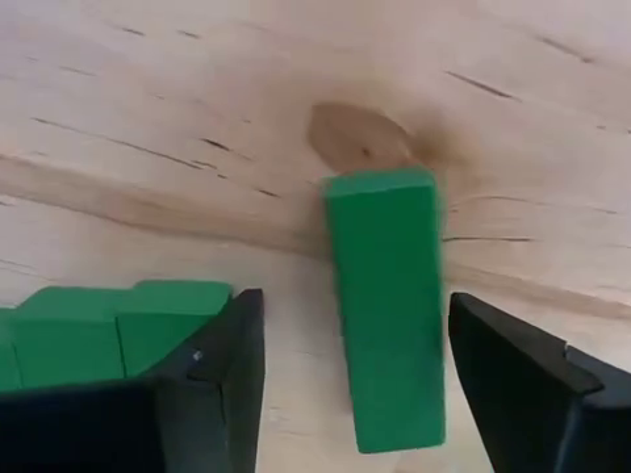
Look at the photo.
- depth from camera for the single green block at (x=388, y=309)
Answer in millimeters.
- 100 millimeters
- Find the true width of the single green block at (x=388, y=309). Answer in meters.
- 0.024 meters
